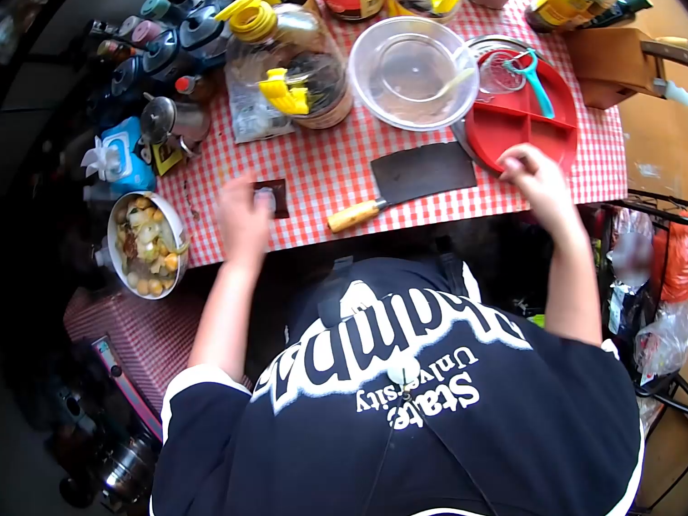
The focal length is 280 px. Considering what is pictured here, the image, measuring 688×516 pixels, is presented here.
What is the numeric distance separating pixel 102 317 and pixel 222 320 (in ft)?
2.742

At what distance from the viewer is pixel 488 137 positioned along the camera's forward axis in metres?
0.374

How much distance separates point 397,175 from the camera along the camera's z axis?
0.444 m

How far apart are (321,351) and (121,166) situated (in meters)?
0.508

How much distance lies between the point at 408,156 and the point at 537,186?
0.233m

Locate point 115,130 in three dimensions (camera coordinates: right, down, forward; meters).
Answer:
(-0.451, -0.256, 0.369)

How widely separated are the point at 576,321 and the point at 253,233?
431 millimetres

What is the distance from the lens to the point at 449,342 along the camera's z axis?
0.673 feet

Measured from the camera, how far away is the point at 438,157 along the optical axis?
1.420 ft

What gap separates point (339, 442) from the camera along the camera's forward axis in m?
0.153

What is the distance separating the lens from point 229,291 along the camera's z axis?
35.8 centimetres

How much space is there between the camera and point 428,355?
0.664ft

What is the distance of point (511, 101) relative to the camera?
37.4 cm

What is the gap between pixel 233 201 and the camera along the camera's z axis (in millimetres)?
374

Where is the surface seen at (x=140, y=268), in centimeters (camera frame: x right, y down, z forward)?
(-39.9, 1.8, 44.2)

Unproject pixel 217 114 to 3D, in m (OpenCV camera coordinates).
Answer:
(-0.237, -0.271, 0.438)
